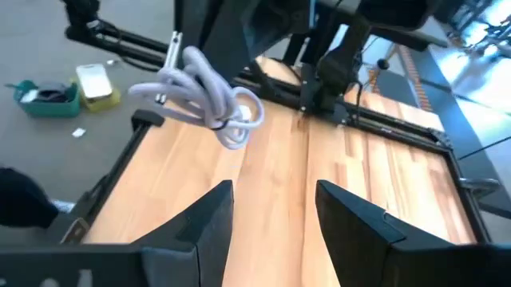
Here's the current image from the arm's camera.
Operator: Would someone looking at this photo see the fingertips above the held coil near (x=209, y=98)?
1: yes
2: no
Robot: 2: no
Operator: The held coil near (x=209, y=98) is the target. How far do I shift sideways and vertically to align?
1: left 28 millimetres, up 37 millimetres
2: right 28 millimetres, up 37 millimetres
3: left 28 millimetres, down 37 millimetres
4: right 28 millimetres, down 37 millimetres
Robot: 1: left 28 millimetres, up 37 millimetres
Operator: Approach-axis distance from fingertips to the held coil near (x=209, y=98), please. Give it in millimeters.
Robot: 6 millimetres.
